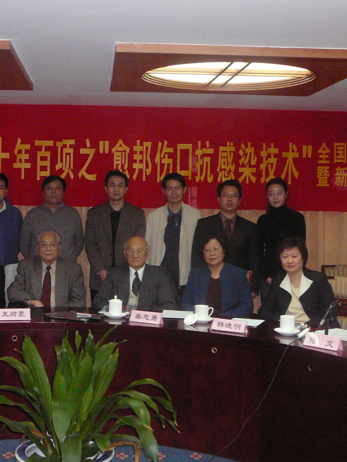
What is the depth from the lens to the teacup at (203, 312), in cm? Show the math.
Opposite edges: (194, 312), (213, 312)
Physical size across the view ≈ 11.7 cm
Apparent size = 213 - 194 = 19 px
Focal length ≈ 730 px
Depth = focal length × physical size / apparent size = 730 × 11.7 / 19 = 449.5 cm
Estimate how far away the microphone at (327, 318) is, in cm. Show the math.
Opposite edges: (335, 300), (319, 329)
Physical size across the view ≈ 19.4 cm
Apparent size = √((335 - 319)² + (329 - 300)²) = 33 px
Depth = focal length × physical size / apparent size = 730 × 19.4 / 33 = 429.2 cm
